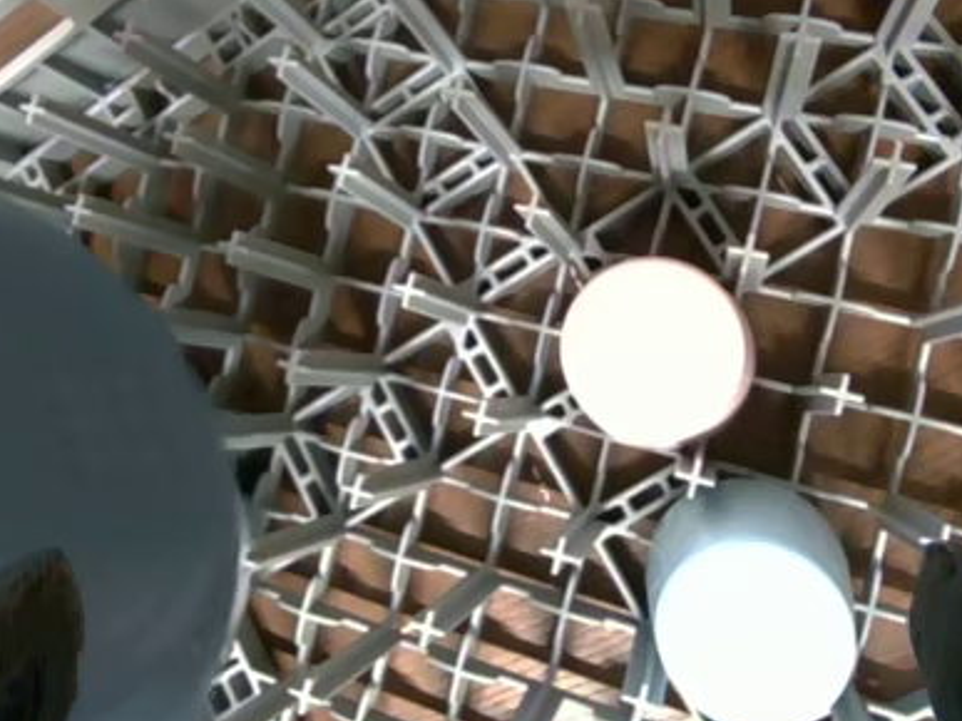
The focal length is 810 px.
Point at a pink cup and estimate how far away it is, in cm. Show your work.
Location: (657, 349)
Edges: (586, 283), (725, 422)
Apparent span = √((725 - 586)² + (422 - 283)²) = 197 px
True span ≈ 6.2 cm
Distance from the camera = focal length × true span / apparent span = 810 × 6.2 / 197 = 25.5 cm
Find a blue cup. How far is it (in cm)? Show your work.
Location: (756, 612)
Edges: (650, 622), (851, 593)
Apparent span = √((851 - 650)² + (622 - 593)²) = 203 px
True span ≈ 6.0 cm
Distance from the camera = focal length × true span / apparent span = 810 × 6.0 / 203 = 23.9 cm
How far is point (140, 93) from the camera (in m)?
0.424
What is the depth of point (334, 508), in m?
0.374
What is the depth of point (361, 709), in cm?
35.5
